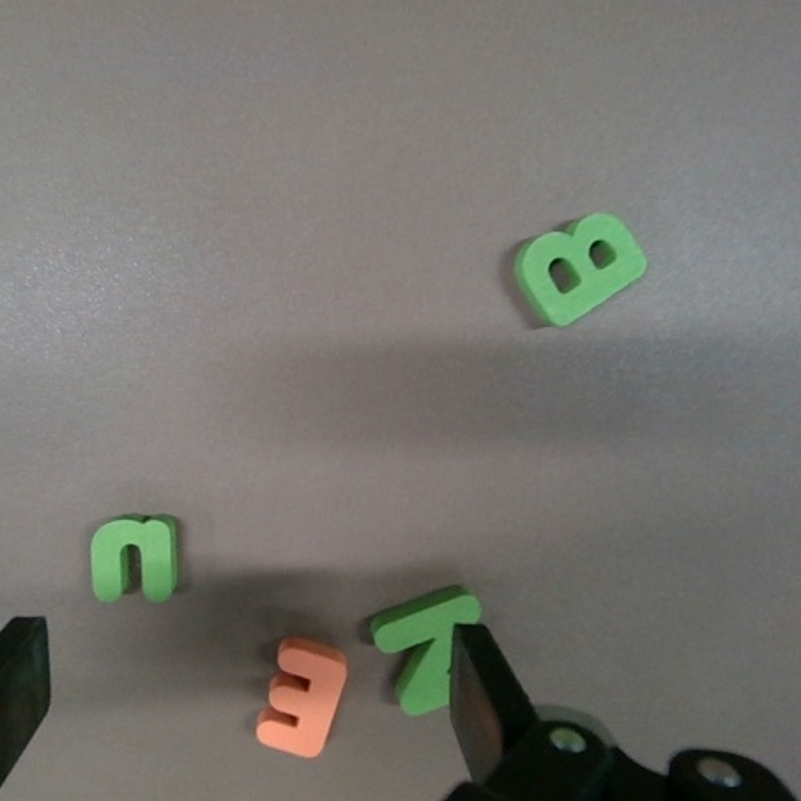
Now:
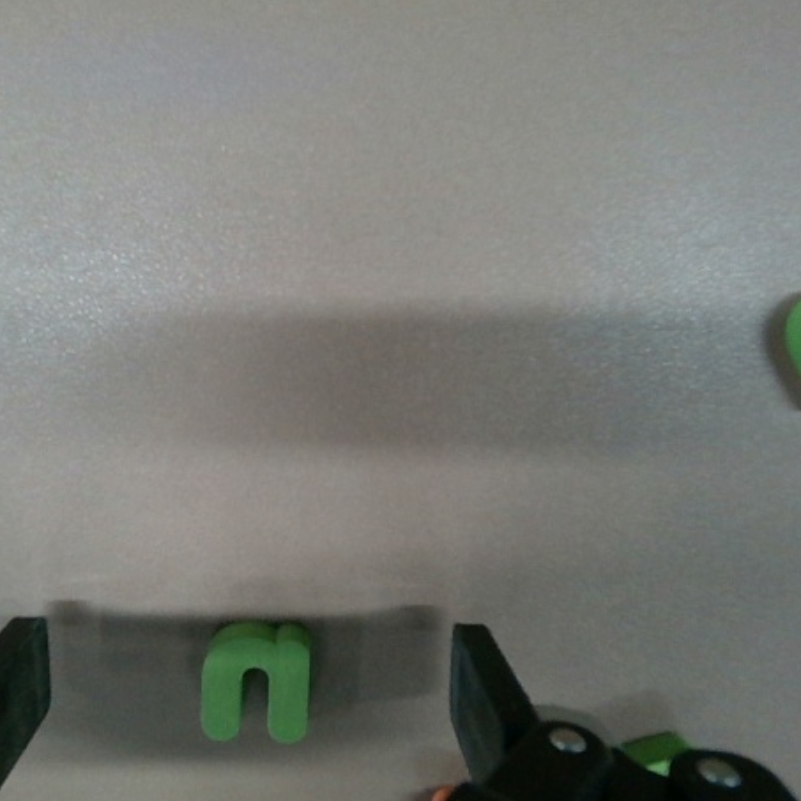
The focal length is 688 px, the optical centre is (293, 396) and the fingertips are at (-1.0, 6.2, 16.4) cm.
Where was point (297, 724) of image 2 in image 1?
[164, 584]
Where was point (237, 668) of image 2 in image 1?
[116, 543]
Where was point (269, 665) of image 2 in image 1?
[139, 539]
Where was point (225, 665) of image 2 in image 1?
[108, 542]
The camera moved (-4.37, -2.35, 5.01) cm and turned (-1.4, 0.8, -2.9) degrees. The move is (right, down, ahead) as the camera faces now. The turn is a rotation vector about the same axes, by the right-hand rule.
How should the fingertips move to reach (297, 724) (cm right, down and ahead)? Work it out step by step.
Same point in image 1: (164, 584)
Lens distortion: small
Corrected for the turn = (164, 584) rotated by (1.4, -0.8, 2.9) degrees = (146, 560)
Disparity in y = 560 - 724 = -164 px
Pixels from centre = 560 - 396 = 164 px
Depth = (focal length × move down - pixels from centre × move ahead) / disparity = (688 × (-2.35) - 164 × 5.01) / (-164) = (-1616.8 - 821.64) / (-164) = -2438.44 / (-164) = 14.9 cm
Right of the camera = (x - centre x) × depth / focal length = (297 - 293) × 14.9 / 688 = 0.1 cm
Down from the camera = (y - centre y) × depth / focal length = (724 - 396) × 14.9 / 688 = 7.1 cm
Offset = (right, down, depth) - fingertips = (0.1, 7.1, 14.9) - (-1.0, 6.2, 16.4) = (1.1, 0.9, -1.5) cm
Would the fingertips close on that exact spot? yes
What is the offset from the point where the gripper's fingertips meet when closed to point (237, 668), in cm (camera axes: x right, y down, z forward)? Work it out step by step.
Same point in image 1: (116, 543)
Lens distortion: small
Corrected for the turn = (116, 543) rotated by (1.4, -0.8, 2.9) degrees = (100, 517)
Disparity in y = 517 - 668 = -151 px
Pixels from centre = 517 - 396 = 121 px
Depth = (focal length × move down - pixels from centre × move ahead) / disparity = (688 × (-2.35) - 121 × 5.01) / (-151) = (-1616.8 - 606.21) / (-151) = -2223.01 / (-151) = 14.7 cm
Right of the camera = (x - centre x) × depth / focal length = (237 - 293) × 14.7 / 688 = -1.2 cm
Down from the camera = (y - centre y) × depth / focal length = (668 - 396) × 14.7 / 688 = 5.8 cm
Offset = (right, down, depth) - fingertips = (-1.2, 5.8, 14.7) - (-1.0, 6.2, 16.4) = (-0.2, -0.4, -1.7) cm
Would the fingertips close on that exact spot? yes
